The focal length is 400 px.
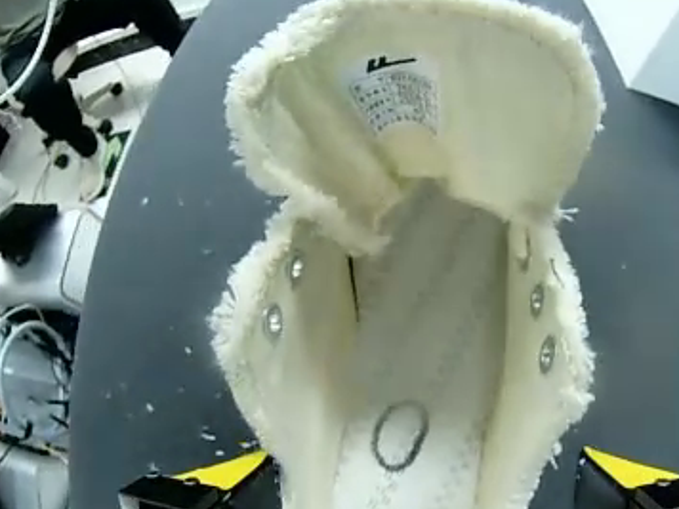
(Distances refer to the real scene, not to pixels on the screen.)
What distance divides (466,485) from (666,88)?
33.7 cm

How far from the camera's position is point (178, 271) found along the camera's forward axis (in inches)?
8.34

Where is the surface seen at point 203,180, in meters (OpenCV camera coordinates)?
(-0.084, -0.047, 0.235)

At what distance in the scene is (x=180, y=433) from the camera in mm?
176

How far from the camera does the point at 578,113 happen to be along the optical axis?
0.252 ft

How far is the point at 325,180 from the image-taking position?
11.0 cm

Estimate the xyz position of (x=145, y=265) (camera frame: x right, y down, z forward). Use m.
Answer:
(-0.113, 0.003, 0.216)

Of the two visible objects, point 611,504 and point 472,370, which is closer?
point 611,504

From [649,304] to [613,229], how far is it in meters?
0.050

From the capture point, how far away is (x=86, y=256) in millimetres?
825

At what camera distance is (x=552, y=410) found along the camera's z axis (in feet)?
0.268

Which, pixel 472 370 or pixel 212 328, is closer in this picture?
pixel 472 370

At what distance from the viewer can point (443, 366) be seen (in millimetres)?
170

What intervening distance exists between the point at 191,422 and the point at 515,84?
0.626 ft

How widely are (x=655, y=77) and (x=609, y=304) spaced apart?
0.212 meters

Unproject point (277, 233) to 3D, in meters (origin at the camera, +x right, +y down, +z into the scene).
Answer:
(-0.016, -0.006, 0.105)

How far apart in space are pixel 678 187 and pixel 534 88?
228 mm

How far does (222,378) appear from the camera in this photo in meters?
0.185

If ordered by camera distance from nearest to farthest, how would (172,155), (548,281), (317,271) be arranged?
(548,281), (317,271), (172,155)

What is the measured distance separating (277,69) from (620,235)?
8.33 inches

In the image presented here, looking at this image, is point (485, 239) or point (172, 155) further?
point (172, 155)

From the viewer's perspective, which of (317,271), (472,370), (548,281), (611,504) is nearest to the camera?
(611,504)

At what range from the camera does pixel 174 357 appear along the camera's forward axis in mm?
192
